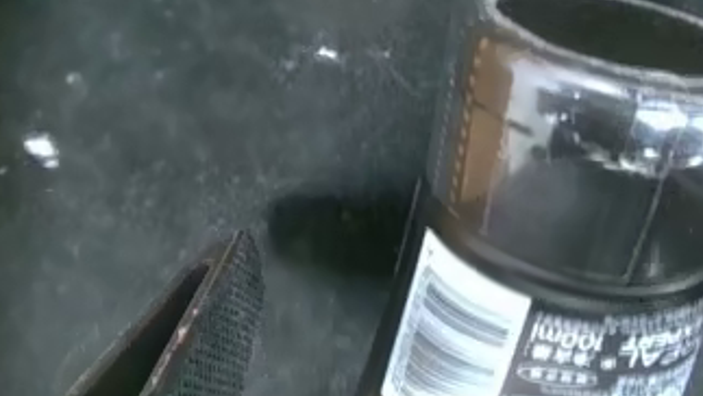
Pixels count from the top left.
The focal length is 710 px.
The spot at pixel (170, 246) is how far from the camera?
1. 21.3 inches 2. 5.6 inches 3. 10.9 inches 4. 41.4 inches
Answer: 2
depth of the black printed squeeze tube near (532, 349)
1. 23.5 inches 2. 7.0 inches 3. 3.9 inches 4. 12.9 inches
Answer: 3
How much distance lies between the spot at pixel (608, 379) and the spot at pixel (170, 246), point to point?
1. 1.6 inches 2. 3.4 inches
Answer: 2
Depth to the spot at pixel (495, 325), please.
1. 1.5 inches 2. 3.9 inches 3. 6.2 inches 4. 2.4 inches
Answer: 2
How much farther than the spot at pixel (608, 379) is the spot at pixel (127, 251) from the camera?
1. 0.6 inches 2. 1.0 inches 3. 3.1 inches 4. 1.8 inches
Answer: 4
